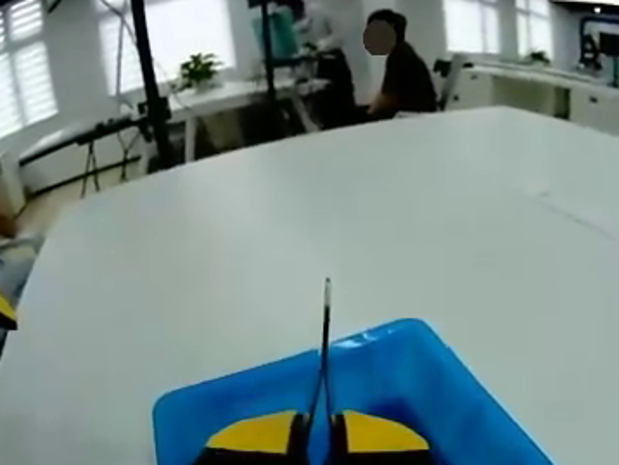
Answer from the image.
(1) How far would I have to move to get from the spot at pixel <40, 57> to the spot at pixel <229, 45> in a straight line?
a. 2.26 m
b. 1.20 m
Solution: a
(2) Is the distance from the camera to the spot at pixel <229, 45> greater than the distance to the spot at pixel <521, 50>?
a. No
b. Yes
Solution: a
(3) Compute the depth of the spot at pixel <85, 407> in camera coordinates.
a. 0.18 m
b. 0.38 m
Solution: a
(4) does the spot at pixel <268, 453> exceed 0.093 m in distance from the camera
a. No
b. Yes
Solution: a
